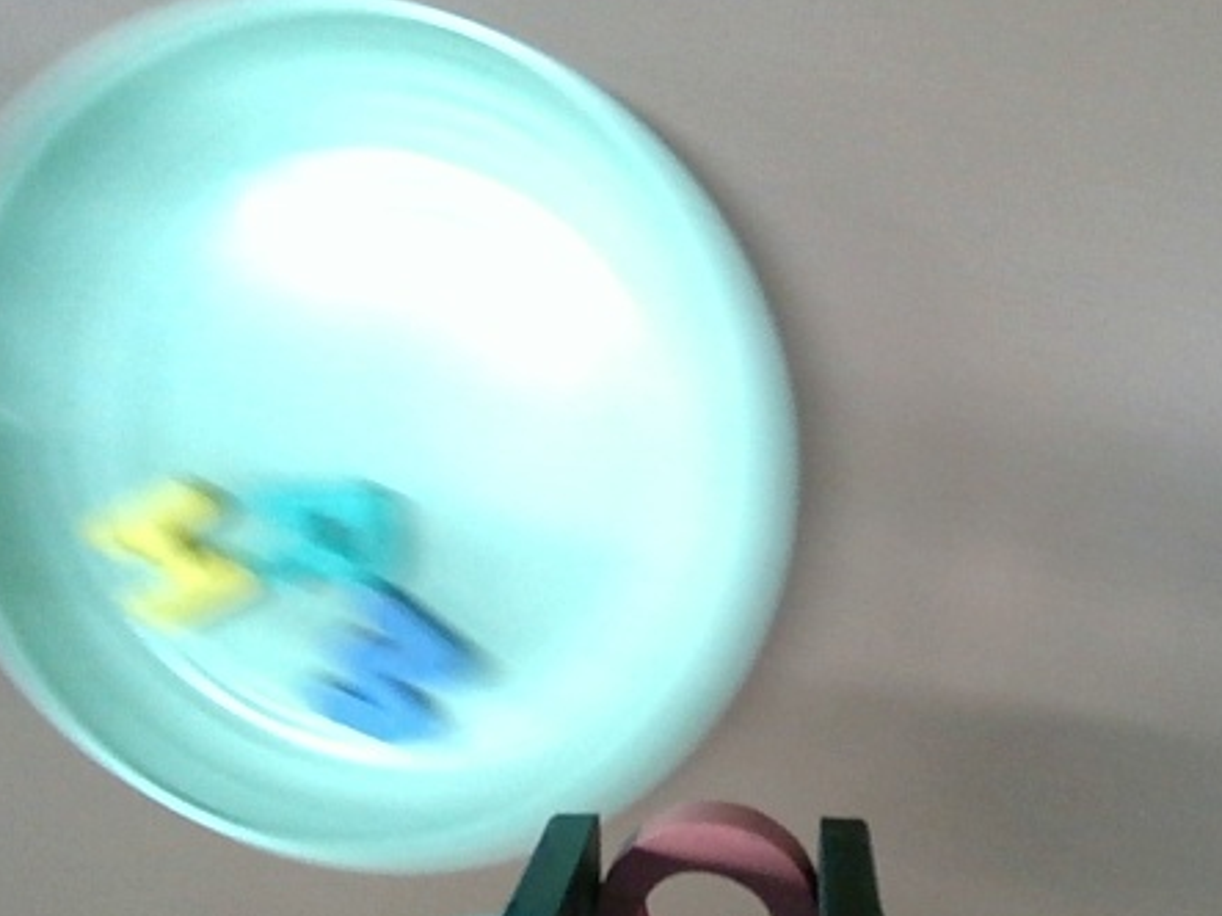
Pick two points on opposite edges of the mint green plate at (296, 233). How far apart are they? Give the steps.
Actual size ≈ 19.8 cm
Edges: (217, 828), (483, 29)
Size in pixels = sqrt((483 - 217)^2 + (828 - 29)^2) = 842 px
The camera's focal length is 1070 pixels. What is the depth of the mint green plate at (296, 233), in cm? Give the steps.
Distance from the camera = focal length * actual size / size in pixels = 1070 * 19.8 / 842 = 25.2 cm
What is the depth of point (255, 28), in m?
0.23
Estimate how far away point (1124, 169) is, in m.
0.25
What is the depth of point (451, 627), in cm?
27.0
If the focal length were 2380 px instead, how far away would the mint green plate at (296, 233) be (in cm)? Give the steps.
Distance from the camera = focal length * actual size / size in pixels = 2380 * 19.8 / 842 = 56.0 cm
